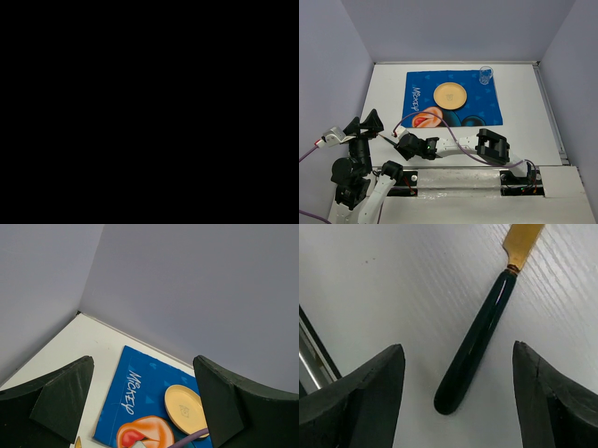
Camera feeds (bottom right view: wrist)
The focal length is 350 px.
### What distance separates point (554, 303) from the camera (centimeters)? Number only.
18

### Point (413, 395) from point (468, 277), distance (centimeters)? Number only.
7

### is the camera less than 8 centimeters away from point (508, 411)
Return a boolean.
false

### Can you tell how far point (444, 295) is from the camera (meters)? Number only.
0.19

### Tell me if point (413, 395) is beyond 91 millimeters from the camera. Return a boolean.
true

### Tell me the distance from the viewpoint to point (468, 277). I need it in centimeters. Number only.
19

